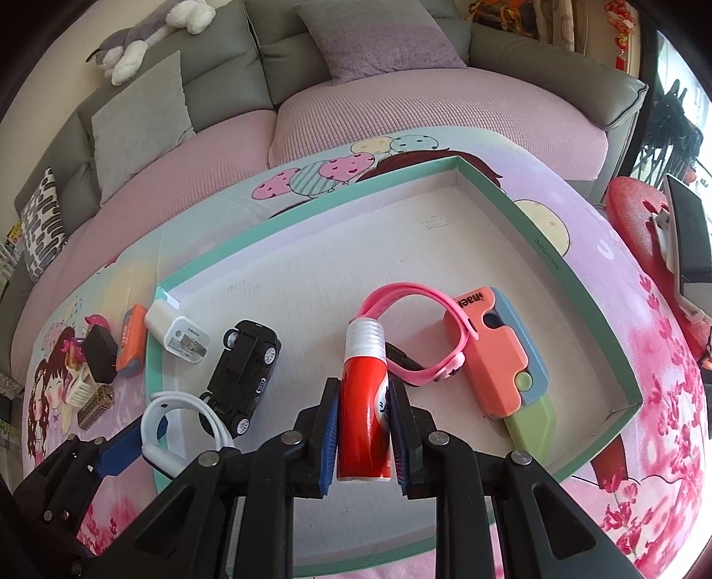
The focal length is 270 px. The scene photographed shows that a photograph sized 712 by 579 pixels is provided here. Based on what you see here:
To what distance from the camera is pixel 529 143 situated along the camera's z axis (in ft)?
1.216

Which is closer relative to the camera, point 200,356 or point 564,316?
point 564,316

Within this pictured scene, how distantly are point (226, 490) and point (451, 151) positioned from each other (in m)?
0.335

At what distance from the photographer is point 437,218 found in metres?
0.205

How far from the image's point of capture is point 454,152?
25.3 cm

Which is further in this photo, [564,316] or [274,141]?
[274,141]

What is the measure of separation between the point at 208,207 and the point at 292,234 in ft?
0.600

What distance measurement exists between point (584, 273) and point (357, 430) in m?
0.194

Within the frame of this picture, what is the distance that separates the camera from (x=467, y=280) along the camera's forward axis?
0.571 feet

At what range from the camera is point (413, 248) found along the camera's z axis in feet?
0.637

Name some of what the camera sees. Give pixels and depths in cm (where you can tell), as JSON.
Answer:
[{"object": "orange utility knife", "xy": [503, 356], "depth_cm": 12.7}, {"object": "red stool", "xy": [641, 222]}, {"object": "shallow teal-rimmed box", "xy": [552, 249], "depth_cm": 14.2}, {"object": "pink watch", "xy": [418, 329], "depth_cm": 16.5}, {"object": "white cap", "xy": [365, 340], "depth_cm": 12.4}]

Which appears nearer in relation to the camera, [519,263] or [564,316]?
[564,316]

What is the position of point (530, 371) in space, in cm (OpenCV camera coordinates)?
(8.8, 2.9, 12.1)

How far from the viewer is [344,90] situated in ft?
1.530

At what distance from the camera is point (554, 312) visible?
0.491 feet

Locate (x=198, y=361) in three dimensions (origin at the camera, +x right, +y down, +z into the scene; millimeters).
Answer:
(-126, 36, 184)

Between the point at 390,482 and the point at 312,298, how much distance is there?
0.130 metres

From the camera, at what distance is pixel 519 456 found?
0.215ft
